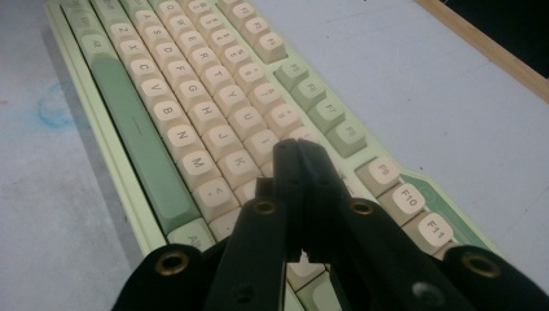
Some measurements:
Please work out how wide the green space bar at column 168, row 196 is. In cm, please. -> 1.7 cm.
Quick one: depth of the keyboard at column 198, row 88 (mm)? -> 168 mm.
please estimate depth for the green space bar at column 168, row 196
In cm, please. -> 13.2 cm.
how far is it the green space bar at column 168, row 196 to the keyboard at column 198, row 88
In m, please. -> 0.070 m.
